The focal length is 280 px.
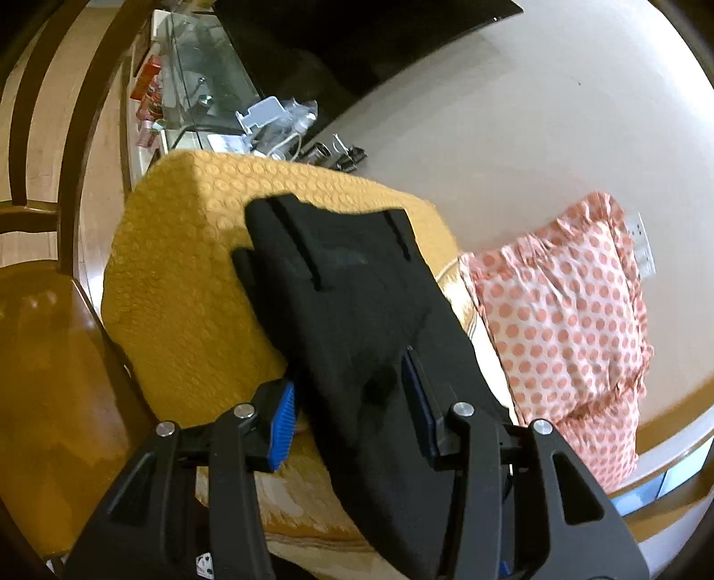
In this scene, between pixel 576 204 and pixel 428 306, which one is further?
pixel 576 204

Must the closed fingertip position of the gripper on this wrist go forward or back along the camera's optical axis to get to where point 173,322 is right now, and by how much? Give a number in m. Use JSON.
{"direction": "forward", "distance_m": 0.033}

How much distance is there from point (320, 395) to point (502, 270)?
0.543 meters

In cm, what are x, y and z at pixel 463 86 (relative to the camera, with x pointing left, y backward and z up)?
(-28.3, -53.7, 54.3)

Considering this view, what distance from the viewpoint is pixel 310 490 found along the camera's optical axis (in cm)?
13.1

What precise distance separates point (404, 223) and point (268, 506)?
0.906 ft

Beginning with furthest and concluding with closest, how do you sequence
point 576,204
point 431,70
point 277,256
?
point 431,70 → point 576,204 → point 277,256

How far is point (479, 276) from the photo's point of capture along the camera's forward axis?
55.0cm

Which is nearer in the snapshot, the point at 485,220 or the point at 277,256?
the point at 277,256

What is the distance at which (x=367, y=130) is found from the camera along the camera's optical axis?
0.688 meters

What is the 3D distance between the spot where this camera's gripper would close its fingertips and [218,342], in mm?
76

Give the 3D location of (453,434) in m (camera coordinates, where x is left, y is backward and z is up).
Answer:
(-0.029, -0.070, -0.043)

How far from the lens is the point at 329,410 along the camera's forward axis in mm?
101

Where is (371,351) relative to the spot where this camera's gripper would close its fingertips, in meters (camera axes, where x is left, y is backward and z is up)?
(-0.008, -0.002, 0.005)

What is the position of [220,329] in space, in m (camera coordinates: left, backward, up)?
(0.071, -0.131, -0.020)

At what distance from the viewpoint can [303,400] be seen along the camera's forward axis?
106 millimetres

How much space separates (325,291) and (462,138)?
0.664m

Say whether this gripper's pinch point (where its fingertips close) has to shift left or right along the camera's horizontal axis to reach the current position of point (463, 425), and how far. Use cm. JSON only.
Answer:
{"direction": "right", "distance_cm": 3.2}

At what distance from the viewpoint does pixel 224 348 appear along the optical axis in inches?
5.24

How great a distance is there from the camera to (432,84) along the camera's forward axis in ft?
1.880

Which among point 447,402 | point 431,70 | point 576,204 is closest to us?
point 447,402

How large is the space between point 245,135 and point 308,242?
0.565 metres

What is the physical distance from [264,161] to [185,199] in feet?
0.209

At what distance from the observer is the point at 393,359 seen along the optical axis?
0.141 metres

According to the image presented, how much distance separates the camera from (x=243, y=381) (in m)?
0.130

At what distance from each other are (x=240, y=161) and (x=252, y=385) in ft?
0.433
